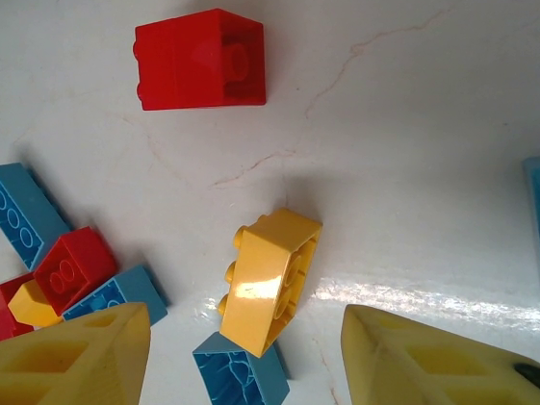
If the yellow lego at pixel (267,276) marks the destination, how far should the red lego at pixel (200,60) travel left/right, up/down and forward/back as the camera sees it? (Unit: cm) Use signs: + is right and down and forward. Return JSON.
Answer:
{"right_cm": 2.3, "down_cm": 7.4, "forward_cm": 0.4}
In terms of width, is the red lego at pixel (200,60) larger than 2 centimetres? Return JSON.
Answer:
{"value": true}
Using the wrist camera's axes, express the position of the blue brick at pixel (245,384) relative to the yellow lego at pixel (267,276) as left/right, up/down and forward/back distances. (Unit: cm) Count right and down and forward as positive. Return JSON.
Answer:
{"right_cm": -0.7, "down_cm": 5.8, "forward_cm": 3.8}
